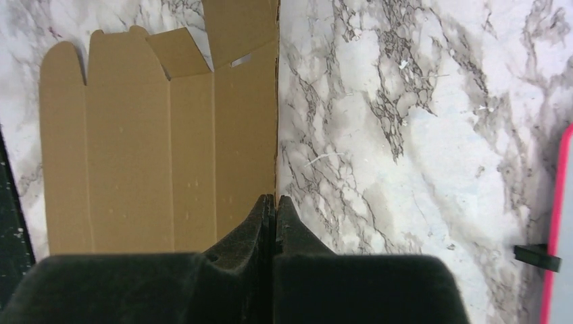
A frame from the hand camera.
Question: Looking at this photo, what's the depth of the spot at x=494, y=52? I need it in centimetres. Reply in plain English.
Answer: By my estimate, the spot at x=494, y=52 is 27.3 cm from the camera.

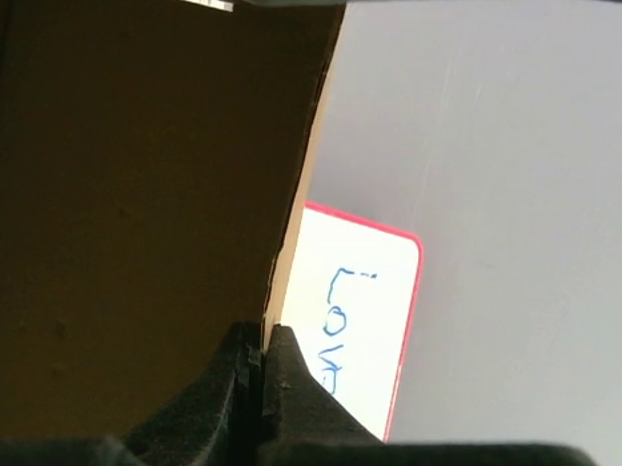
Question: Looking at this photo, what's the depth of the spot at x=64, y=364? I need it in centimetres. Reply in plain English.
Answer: By my estimate, the spot at x=64, y=364 is 16.0 cm from the camera.

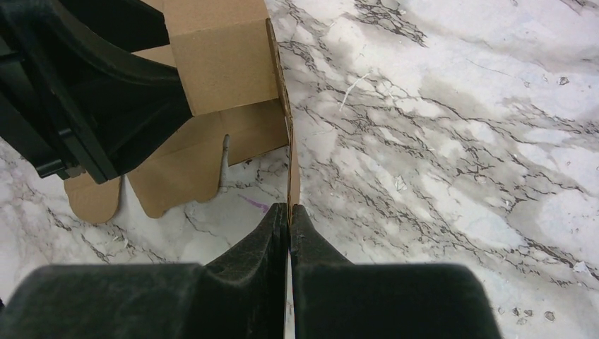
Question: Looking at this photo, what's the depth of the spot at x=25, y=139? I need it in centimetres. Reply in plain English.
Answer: By my estimate, the spot at x=25, y=139 is 11.8 cm from the camera.

